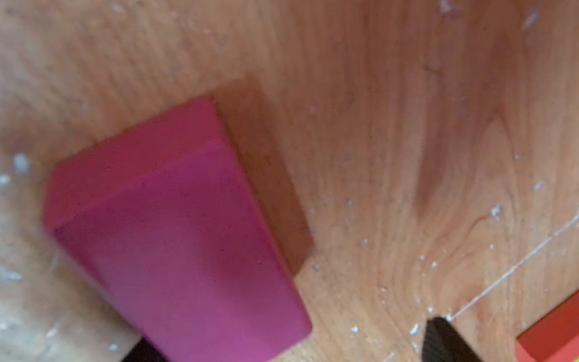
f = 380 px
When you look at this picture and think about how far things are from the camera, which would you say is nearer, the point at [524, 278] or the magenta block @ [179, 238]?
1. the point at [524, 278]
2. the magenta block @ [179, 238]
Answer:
2
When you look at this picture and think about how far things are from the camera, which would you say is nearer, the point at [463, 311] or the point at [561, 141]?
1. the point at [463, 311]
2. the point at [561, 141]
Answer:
2
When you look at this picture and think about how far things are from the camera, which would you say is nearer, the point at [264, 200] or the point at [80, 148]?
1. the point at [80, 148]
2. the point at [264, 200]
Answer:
1
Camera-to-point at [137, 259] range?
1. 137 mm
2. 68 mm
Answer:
2
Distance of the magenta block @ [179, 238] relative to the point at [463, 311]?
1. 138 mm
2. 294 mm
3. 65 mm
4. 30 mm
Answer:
1
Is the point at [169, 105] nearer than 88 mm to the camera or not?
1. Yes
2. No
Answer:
1
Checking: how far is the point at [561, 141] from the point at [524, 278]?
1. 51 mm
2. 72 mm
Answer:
2
